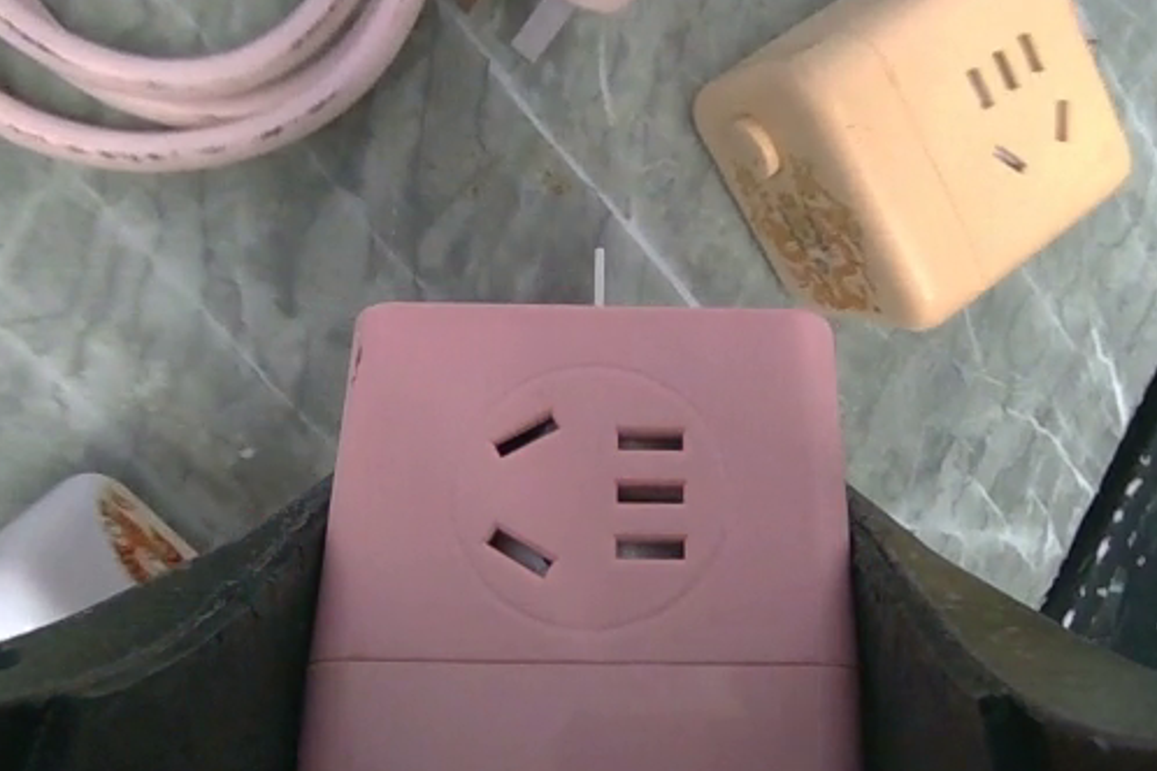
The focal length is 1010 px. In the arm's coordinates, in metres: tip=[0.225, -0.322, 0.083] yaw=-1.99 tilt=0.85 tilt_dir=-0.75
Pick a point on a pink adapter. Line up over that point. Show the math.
Pink adapter: pixel (586, 660)
Where the gripper would land: (606, 488)
Gap right in the picture: about -0.015 m
Gap up in the picture: about -0.009 m
Picture right, in the arm's axes = (cos(yaw), sin(yaw)) = (cos(-1.99), sin(-1.99)) = (-0.407, -0.913)
Picture up, in the arm's axes = (-sin(yaw), cos(yaw)) = (0.913, -0.407)
Move = gap right * picture right + gap up * picture up = -0.015 * (-0.407, -0.913) + (-0.009) * (0.913, -0.407) = (-0.002, 0.017) m
Goal = tip + move = (0.225, -0.322) + (-0.002, 0.017) = (0.223, -0.305) m
Length of the move = sqrt((-0.002)^2 + 0.017^2) = 0.017 m
Lined up before moving (within 0.02 m)? 0.017 < 0.02, so yes
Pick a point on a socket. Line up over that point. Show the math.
Socket: pixel (914, 131)
Where the gripper would land: (606, 488)
Gap right in the picture: about 0.060 m
Gap up in the picture: about 0.056 m
Picture right, in the arm's axes = (cos(yaw), sin(yaw)) = (cos(-1.99), sin(-1.99)) = (-0.407, -0.913)
Picture up, in the arm's axes = (-sin(yaw), cos(yaw)) = (0.913, -0.407)
Move = gap right * picture right + gap up * picture up = 0.060 * (-0.407, -0.913) + 0.056 * (0.913, -0.407) = (0.027, -0.078) m
Goal = tip + move = (0.225, -0.322) + (0.027, -0.078) = (0.252, -0.400) m
Length of the move = sqrt(0.027^2 + (-0.078)^2) = 0.083 m
Lined up before moving (within 0.02 m)? 0.083 >= 0.02, so no
